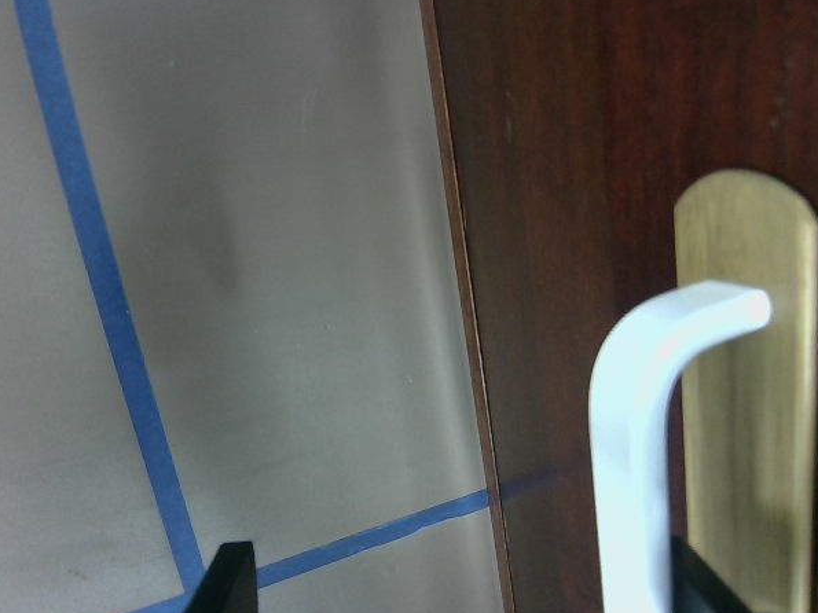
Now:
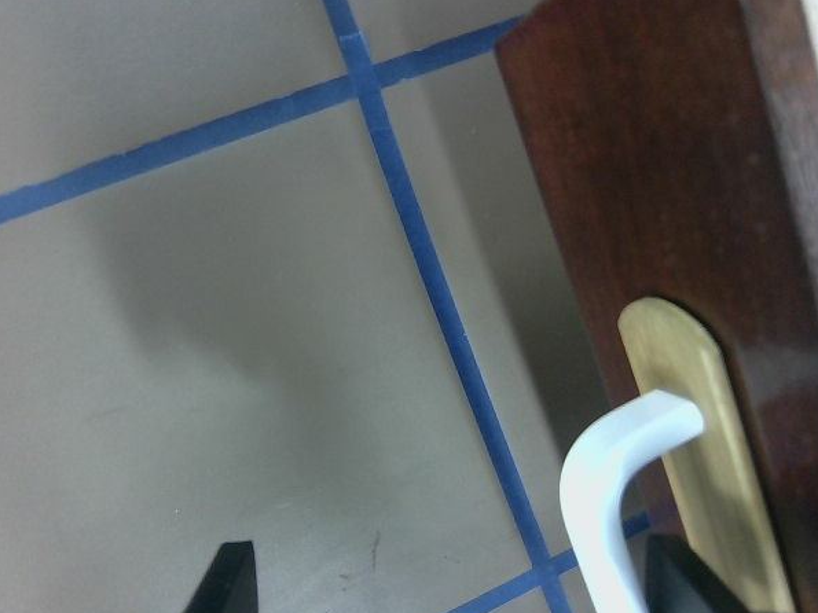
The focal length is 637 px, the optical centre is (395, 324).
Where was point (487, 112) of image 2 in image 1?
[194, 46]
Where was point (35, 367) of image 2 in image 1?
out of view
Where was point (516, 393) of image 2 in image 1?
[188, 393]
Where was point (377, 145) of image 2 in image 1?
[32, 52]
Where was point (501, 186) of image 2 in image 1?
[201, 142]
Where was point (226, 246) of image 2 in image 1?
out of view
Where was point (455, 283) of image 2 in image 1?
[123, 249]
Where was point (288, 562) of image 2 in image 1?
out of view
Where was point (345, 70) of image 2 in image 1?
out of view
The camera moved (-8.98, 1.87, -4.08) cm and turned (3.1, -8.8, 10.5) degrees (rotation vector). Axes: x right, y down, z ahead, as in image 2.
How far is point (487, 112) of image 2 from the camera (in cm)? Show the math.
Same point in image 1: (194, 46)
Lens distortion: small
Corrected for the turn = (194, 46) rotated by (-3.1, 8.8, -10.5) degrees = (259, 126)
Parallax in x = 259 − 487 = -228 px
Pixels from centre = 259 − 395 = -136 px
Depth = (focal length × move right − pixels from centre × move ahead) / parallax = (637 × (-8.98) − (-136) × (-4.08)) / (-228) = (-5720.26 − 554.88) / (-228) = -6275.14 / (-228) = 27.5 cm
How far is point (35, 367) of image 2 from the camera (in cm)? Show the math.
Same point in image 1: out of view, so can't triangulate
Depth by eye ≈ 24.7 cm
